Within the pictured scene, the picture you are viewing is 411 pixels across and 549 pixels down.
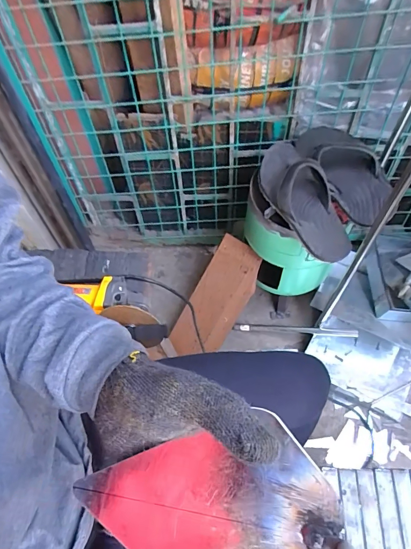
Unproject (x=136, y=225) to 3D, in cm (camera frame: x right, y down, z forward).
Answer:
(-22.0, -12.0, 121.6)

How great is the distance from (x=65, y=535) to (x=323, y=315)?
816mm

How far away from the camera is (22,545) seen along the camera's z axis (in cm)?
27.3

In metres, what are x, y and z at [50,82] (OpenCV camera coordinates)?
(-0.327, -0.369, 0.887)

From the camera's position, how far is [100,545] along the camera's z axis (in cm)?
30.2

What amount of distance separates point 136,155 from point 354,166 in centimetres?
51.8

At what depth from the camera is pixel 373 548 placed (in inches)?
15.53

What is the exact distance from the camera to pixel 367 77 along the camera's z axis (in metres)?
0.876

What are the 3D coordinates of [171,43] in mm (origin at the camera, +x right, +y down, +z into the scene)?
(-69, -416, 854)

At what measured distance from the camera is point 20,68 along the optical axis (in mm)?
853

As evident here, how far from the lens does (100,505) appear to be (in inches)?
8.04

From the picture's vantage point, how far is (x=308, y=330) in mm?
971

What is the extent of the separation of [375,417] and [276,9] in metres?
0.910

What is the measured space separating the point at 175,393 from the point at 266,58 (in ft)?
2.927

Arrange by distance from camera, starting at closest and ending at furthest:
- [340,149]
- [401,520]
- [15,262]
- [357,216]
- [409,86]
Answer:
[15,262], [401,520], [357,216], [340,149], [409,86]

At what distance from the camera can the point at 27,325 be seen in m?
0.284

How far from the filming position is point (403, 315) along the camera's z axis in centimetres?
97.1

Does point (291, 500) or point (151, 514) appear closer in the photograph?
point (291, 500)

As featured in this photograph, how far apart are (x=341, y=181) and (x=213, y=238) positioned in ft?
1.594

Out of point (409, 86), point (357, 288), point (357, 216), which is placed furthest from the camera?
point (357, 288)

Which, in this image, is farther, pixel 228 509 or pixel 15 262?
pixel 15 262

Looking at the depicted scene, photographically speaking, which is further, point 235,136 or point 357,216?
point 235,136

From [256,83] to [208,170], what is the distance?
8.24 inches
